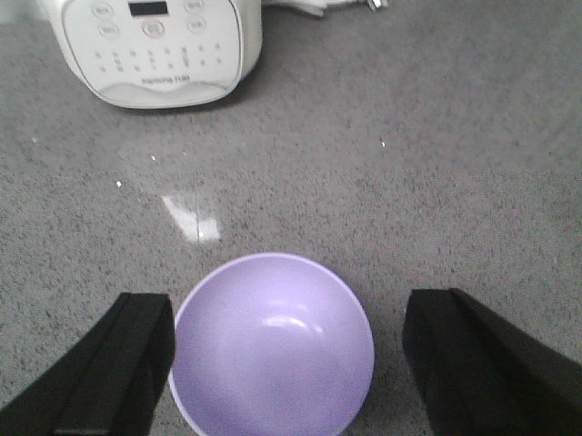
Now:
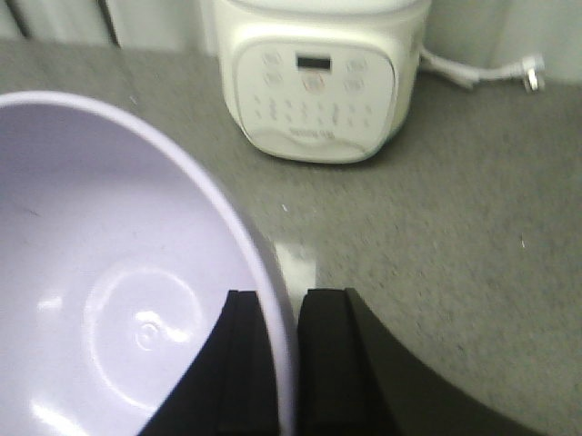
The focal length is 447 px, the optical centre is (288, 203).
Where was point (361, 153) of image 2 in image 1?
[222, 90]
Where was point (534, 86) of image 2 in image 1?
[378, 5]
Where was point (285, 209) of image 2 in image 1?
[154, 158]
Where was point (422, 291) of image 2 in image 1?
[300, 205]
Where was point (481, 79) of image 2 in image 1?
[328, 4]
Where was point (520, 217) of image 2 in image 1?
[378, 122]
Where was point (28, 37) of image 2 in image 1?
out of view
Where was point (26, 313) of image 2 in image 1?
out of view
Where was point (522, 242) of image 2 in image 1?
[382, 143]
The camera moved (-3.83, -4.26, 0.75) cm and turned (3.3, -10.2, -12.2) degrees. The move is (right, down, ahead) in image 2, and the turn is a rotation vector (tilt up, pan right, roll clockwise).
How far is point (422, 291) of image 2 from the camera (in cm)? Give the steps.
Match in image 1: (300, 205)
Lens distortion: small
Without the rotation = (300, 205) rotated by (-3.3, 10.2, 12.2) degrees = (377, 242)
Disparity in y = 242 - 291 = -49 px
Pixels from centre = 242 - 203 = 39 px
Depth = (focal length · move down - pixels from centre · move ahead) / disparity = (447 · (-4.26) - 39 · 0.75) / (-49) = (-1904.22 - 29.25) / (-49) = -1933.47 / (-49) = 39.5 cm
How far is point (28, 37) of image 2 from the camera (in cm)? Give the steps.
Match in image 1: out of view, so can't triangulate
Estimated depth ≈ 64.4 cm
